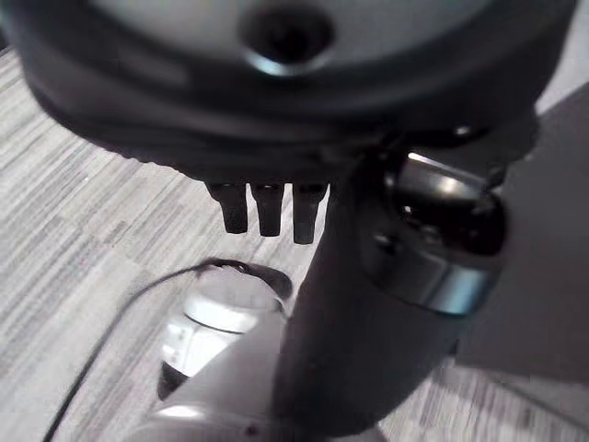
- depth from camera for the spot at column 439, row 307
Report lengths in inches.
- About 2.0 in
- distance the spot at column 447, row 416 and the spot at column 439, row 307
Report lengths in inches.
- About 29.5 in
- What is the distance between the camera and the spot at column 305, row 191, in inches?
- About 4.4 in
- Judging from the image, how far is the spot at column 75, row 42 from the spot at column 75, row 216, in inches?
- About 27.0 in
